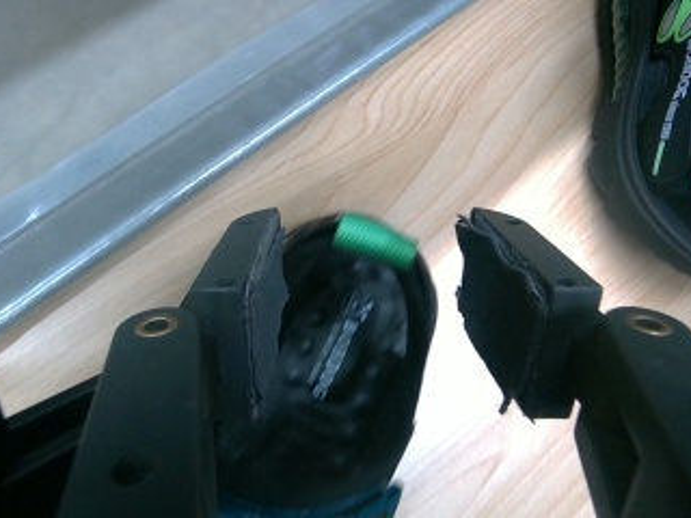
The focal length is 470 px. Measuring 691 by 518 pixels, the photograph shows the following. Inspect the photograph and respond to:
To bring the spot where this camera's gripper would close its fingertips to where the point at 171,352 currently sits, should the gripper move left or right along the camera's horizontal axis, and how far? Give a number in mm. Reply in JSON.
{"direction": "left", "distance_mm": 35}

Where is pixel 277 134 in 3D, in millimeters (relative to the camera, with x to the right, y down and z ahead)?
(-30, -54, 206)

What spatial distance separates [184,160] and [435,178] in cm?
11.1

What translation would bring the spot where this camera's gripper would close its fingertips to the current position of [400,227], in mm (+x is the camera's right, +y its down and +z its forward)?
(15, -16, 99)

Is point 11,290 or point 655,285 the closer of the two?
point 11,290

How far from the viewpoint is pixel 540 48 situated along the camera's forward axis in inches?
9.57

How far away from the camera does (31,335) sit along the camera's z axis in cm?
17.4

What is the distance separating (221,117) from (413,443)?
0.160 meters

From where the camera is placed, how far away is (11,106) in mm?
185

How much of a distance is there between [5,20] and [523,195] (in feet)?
0.779

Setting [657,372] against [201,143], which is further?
[201,143]

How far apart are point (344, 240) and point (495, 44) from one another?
147 mm

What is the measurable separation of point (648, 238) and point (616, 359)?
0.174 m

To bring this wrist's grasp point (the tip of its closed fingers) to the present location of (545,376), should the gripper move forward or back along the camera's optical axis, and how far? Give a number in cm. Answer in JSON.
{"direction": "back", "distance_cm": 2.8}

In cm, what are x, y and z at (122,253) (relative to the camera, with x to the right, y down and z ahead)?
(-8.9, -0.2, 18.5)

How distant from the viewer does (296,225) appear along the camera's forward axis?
0.201 m

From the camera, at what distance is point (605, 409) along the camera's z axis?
7.2 centimetres

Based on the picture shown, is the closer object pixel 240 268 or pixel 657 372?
pixel 657 372

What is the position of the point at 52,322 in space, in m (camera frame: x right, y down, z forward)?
(-0.111, 0.024, 0.176)

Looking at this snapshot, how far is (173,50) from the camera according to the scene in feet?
0.662

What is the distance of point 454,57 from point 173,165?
14.4 centimetres

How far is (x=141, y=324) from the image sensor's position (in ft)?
0.250

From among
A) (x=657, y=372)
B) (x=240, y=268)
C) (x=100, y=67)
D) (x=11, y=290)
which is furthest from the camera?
(x=100, y=67)

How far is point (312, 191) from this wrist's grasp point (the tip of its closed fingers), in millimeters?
102

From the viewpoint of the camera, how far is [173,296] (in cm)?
18.6

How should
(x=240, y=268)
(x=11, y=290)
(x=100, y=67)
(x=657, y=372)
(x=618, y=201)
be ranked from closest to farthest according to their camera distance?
(x=657, y=372) < (x=240, y=268) < (x=11, y=290) < (x=100, y=67) < (x=618, y=201)

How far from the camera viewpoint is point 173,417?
0.188 ft
